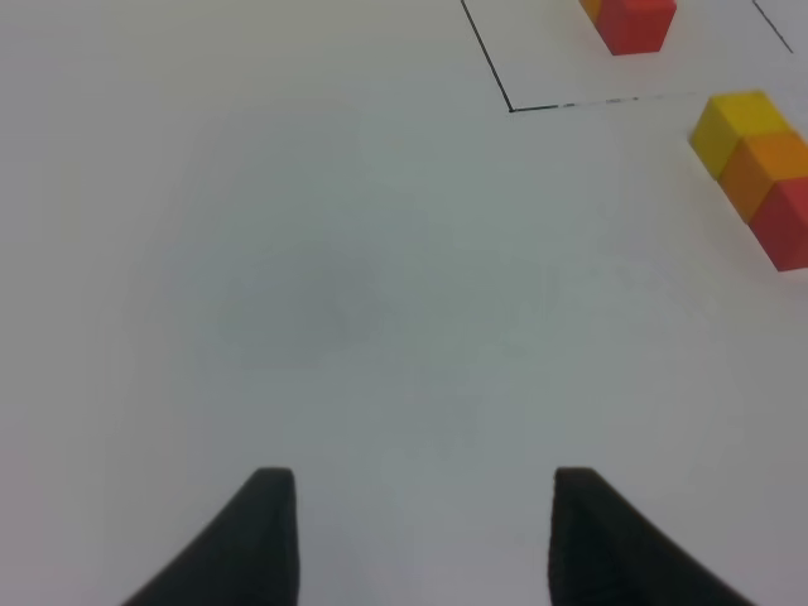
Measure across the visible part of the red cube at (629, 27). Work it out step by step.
Actual size ~ 5.4 cm
Edges: (597, 27), (668, 27)
Apparent size = 668 - 597 = 71 px
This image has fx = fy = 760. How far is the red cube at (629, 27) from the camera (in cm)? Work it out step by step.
Depth = focal length * actual size / apparent size = 760 * 5.4 / 71 = 57.8 cm
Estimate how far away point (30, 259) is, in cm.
42.6
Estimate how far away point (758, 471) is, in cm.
37.9
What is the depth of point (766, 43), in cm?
61.4
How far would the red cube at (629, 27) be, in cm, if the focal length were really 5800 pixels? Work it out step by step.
Depth = focal length * actual size / apparent size = 5800 * 5.4 / 71 = 441.1 cm
